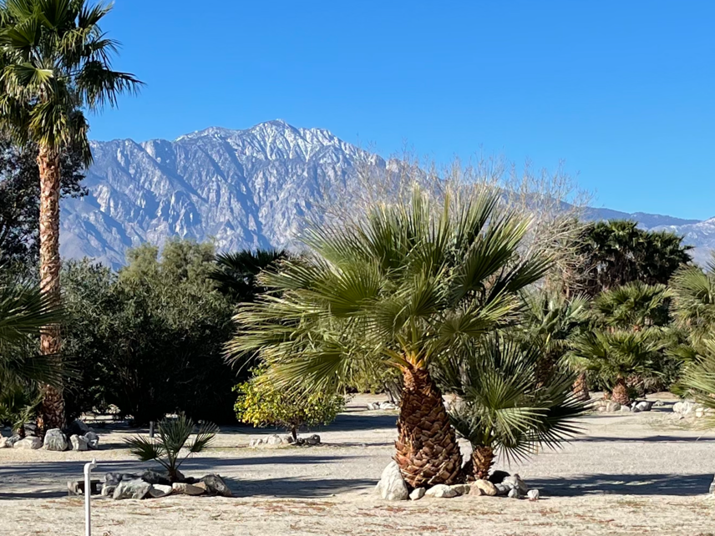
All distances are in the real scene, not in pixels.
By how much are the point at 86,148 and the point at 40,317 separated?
905cm

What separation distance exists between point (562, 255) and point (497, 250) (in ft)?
106

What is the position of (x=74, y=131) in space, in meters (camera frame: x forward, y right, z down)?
(20.34, -5.42, -2.63)

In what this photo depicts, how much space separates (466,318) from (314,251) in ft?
6.10

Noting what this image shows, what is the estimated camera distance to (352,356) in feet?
38.1

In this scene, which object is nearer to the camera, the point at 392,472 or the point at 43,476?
the point at 392,472

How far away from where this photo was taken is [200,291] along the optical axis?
2879 centimetres

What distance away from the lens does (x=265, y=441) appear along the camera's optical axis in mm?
21210

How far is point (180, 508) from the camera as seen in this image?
11261 millimetres

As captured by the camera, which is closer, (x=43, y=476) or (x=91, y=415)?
(x=43, y=476)

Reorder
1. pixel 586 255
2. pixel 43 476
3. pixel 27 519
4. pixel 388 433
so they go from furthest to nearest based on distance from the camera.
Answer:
pixel 586 255 > pixel 388 433 > pixel 43 476 > pixel 27 519

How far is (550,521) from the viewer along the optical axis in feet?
33.1

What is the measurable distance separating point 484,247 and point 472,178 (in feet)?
110

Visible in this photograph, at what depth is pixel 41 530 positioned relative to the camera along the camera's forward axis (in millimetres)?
9789

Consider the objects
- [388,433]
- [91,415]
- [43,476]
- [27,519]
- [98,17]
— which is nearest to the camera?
[27,519]

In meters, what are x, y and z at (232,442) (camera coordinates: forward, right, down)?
(22.01, -2.62, 3.68)

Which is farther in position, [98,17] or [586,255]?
[586,255]

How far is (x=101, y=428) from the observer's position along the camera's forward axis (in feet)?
85.3

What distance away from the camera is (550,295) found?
102ft

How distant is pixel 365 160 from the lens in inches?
1894

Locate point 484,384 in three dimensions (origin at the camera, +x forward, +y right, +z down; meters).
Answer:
(11.76, 1.47, 1.34)

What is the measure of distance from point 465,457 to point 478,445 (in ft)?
19.5

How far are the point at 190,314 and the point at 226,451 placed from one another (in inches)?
282
